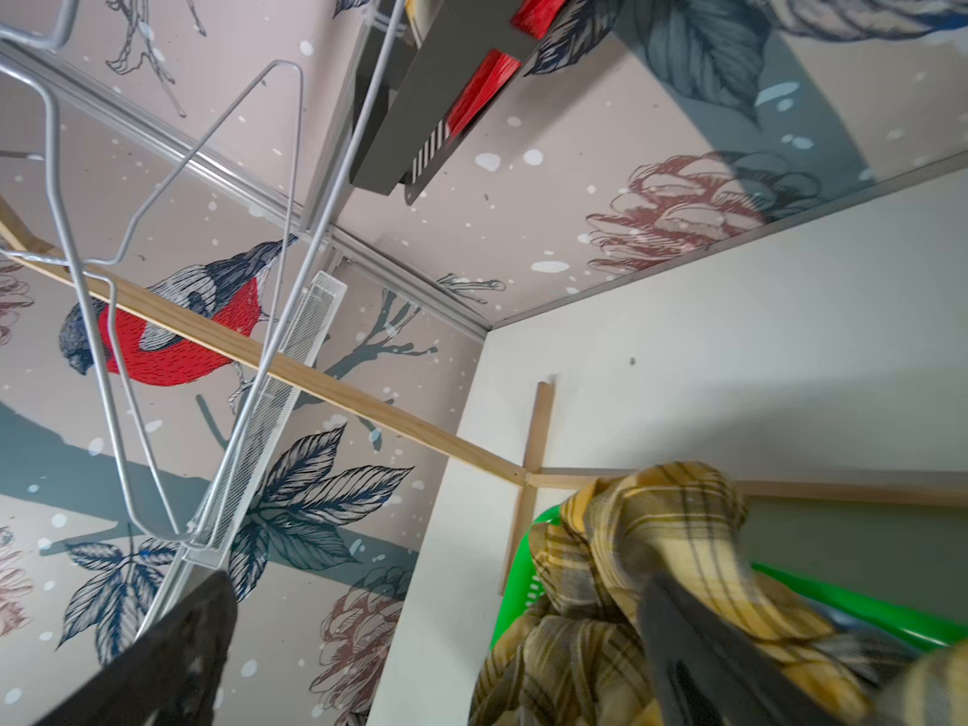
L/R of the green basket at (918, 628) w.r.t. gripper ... Right
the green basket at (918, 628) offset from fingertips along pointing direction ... 5 cm
